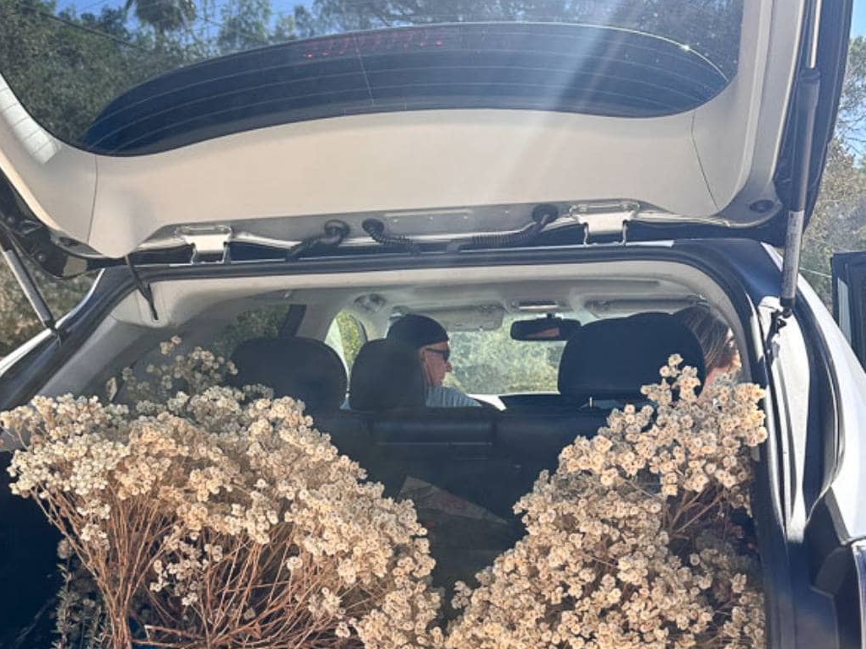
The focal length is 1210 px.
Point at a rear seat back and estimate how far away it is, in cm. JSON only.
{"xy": [480, 432], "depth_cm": 234.1}
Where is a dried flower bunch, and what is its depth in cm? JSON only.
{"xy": [235, 564], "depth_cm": 178.1}
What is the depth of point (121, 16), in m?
1.841
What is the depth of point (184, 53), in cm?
187.8
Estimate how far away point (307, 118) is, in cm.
197.2
